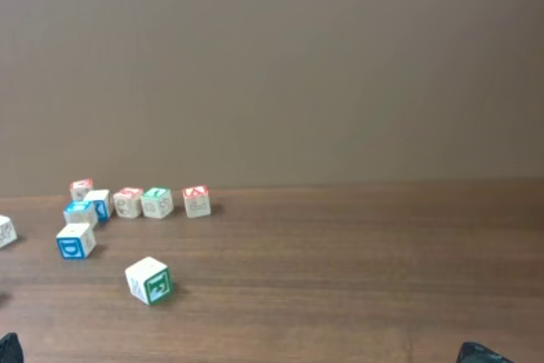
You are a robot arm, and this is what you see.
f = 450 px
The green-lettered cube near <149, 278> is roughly 4 cm across.
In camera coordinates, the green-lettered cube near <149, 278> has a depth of 41 cm.
